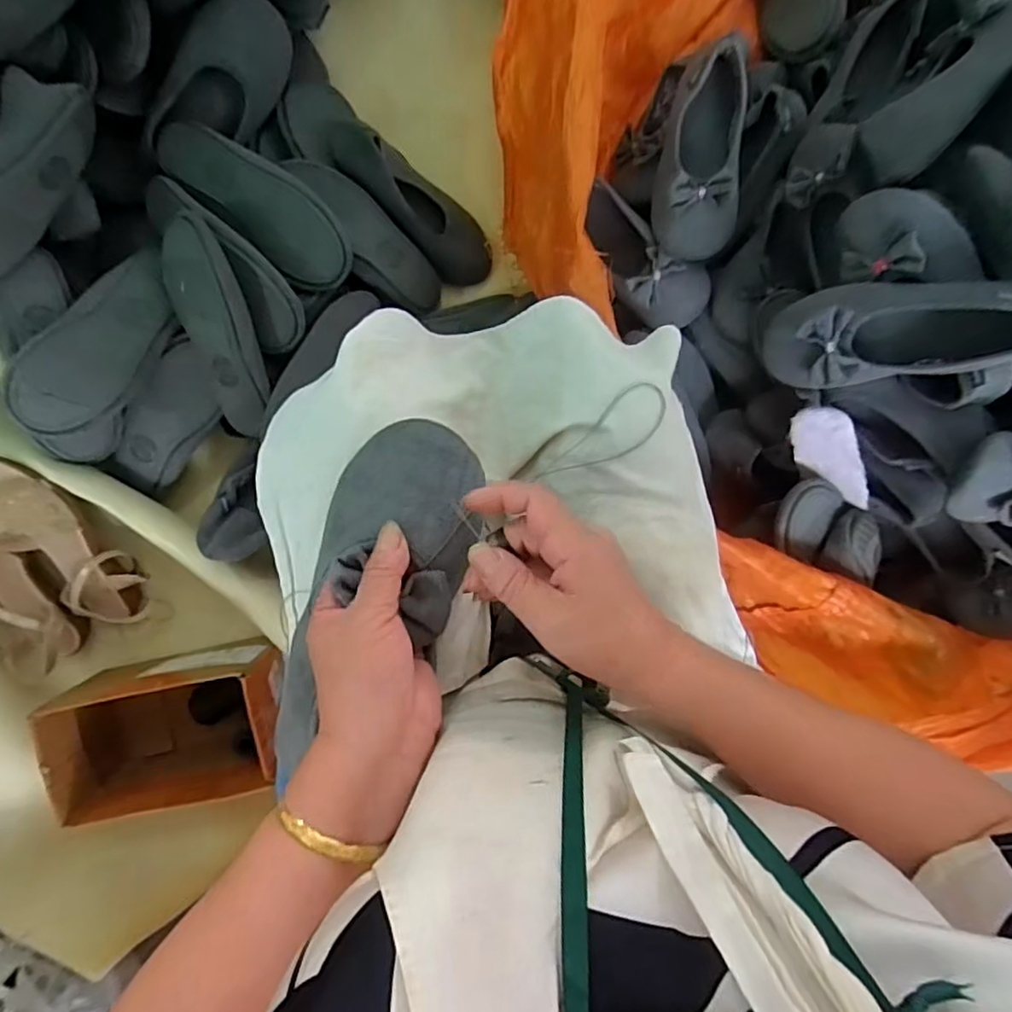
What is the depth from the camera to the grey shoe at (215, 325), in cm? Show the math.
Edge pixels: (171, 220), (263, 419)
True size parallel to the image plane ≈ 24.0 cm
Size in pixels = √((263 − 171)² + (419 − 220)²) = 219 px
Focal length ≈ 610 px
Distance from the camera = focal length × true size / size in pixels = 610 × 24.0 / 219 = 66.8 cm
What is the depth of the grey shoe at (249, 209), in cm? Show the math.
Edge pixels: (167, 125), (346, 279)
True size parallel to the image plane ≈ 26.6 cm
Size in pixels = √((346 − 167)² + (279 − 125)²) = 236 px
Distance from the camera = focal length × true size / size in pixels = 610 × 26.6 / 236 = 68.8 cm
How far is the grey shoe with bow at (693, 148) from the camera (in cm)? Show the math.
Edge pixels: (708, 45), (689, 262)
True size parallel to the image plane ≈ 25.7 cm
Size in pixels = √((708 − 689)² + (262 − 45)²) = 218 px
Distance from the camera = focal length × true size / size in pixels = 610 × 25.7 / 218 = 71.9 cm
